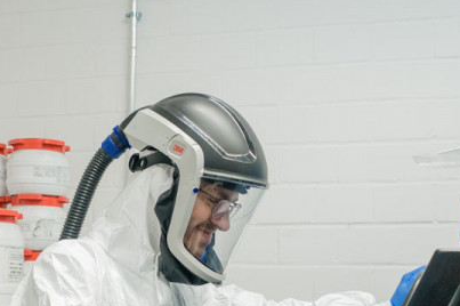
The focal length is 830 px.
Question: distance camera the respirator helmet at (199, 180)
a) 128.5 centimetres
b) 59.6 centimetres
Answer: a

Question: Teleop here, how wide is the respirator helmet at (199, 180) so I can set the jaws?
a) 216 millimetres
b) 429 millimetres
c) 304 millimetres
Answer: a

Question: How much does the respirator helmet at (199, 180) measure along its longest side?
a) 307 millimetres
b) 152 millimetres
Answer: a

